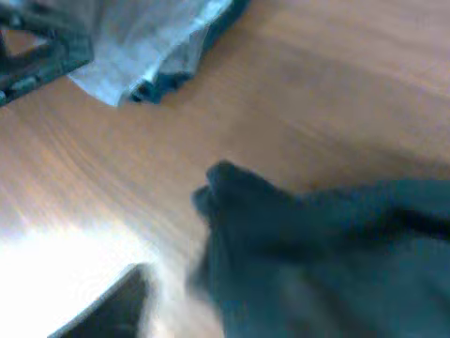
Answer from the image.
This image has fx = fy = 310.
1. Along the line the hand is pointing, how far ahead of the fingertips does the dark cloth at (382, 259) lie, in centimeters?
around 12.5 cm
2. Which side of the fingers is the dark cloth at (382, 259) on, and how far over, in centimeters?
13.6 cm right
